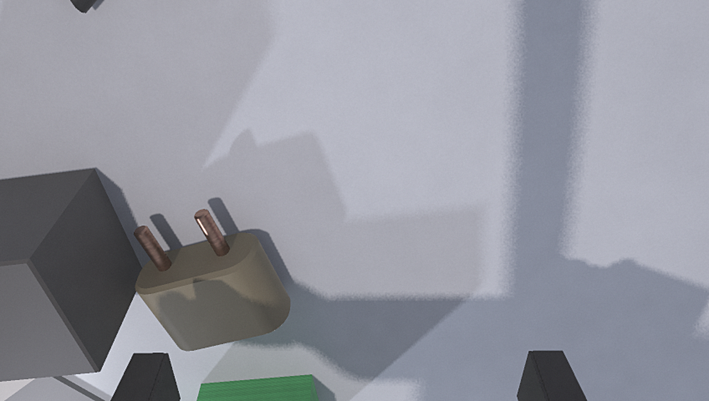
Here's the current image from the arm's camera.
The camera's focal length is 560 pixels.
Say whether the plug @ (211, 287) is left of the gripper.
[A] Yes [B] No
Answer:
A
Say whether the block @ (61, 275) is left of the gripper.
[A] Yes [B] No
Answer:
A
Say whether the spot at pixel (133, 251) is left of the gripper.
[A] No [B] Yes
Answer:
B
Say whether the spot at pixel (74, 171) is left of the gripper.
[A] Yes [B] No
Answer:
A
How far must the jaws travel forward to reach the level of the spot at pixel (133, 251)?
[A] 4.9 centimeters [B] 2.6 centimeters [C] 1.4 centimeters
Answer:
A
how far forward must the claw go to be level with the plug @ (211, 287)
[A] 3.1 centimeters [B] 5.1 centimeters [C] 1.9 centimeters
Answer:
A
